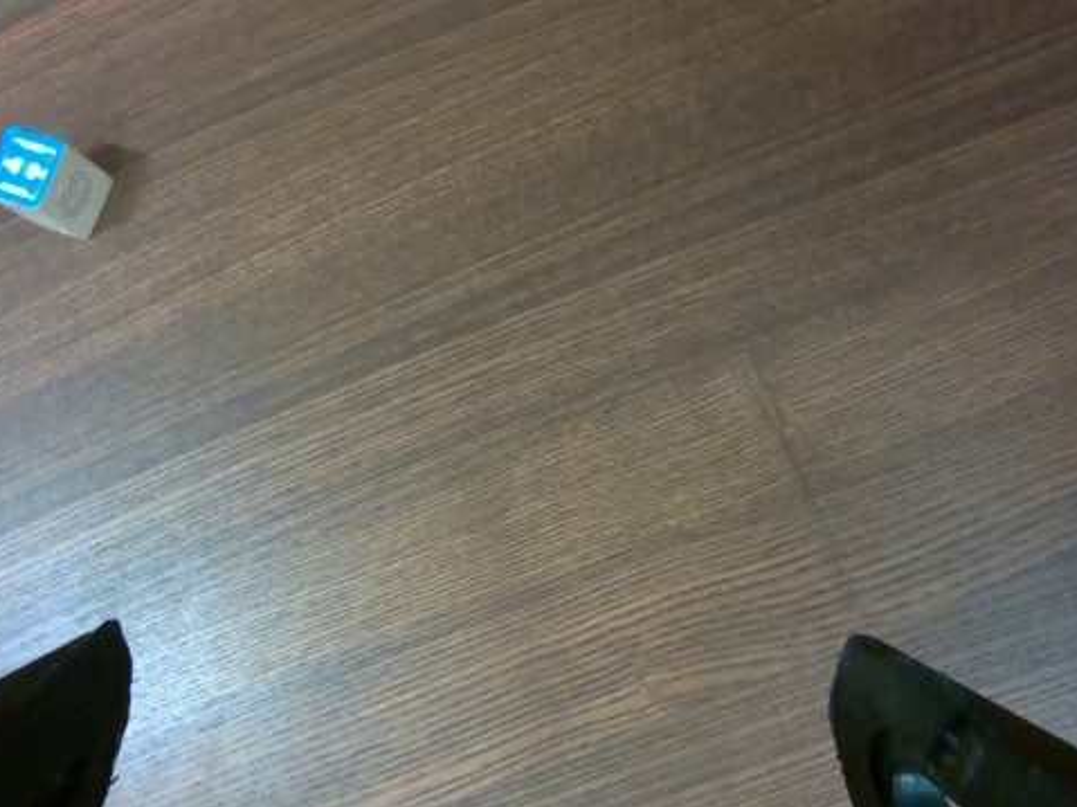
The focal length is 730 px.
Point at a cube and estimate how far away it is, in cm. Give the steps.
Position in the image: (46, 180)
Edges: (29, 220), (67, 145)
Span in the image = √((67 - 29)² + (220 - 145)²) = 84 px
True span ≈ 3.3 cm
Distance = focal length · true span / span in the image = 730 · 3.3 / 84 = 28.7 cm
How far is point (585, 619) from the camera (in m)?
0.251
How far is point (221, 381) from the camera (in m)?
0.290
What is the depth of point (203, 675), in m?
0.267
